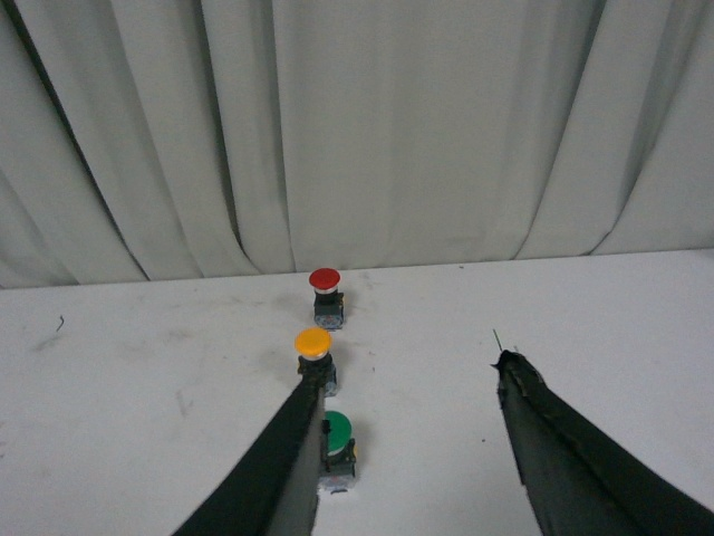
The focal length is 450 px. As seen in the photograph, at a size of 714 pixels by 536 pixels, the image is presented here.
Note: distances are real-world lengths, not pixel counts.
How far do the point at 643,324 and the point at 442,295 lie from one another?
254mm

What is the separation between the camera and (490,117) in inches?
20.11

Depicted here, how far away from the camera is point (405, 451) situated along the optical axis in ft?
1.41

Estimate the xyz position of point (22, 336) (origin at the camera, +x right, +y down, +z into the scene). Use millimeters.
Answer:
(-453, 86, 594)

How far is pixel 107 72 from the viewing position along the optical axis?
46.3 cm

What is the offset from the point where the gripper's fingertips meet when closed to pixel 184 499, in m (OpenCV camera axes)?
(-0.167, 0.185, 0.303)

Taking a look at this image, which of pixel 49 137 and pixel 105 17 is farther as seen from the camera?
pixel 49 137

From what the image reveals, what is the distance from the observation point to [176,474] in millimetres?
424

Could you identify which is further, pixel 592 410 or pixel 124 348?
pixel 124 348

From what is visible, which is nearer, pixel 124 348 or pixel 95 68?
pixel 95 68

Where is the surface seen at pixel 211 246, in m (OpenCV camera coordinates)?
(-0.206, -0.038, 0.623)

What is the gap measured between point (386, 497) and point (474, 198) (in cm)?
37.7

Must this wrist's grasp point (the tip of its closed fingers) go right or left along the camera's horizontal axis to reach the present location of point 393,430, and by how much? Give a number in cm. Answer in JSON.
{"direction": "right", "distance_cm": 2.8}

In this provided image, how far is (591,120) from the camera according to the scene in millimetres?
513

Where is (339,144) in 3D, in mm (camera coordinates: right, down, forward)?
(-22, -151, 523)

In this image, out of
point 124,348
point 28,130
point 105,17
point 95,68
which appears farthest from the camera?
point 124,348

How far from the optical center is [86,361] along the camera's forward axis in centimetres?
55.3

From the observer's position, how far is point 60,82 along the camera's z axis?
0.46 metres

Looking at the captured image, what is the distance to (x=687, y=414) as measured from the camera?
45.0 centimetres

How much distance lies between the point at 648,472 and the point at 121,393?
1.815 feet

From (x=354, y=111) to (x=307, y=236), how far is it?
191mm

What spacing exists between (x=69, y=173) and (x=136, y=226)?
0.10 m

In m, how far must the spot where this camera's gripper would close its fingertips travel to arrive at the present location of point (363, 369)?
0.43

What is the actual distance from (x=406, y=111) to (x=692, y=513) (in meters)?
0.49

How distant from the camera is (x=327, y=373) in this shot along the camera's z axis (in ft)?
1.54

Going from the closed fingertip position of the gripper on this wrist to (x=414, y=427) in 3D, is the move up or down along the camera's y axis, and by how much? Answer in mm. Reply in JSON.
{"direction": "down", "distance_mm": 135}

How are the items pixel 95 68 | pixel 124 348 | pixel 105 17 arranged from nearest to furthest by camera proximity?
pixel 105 17, pixel 95 68, pixel 124 348
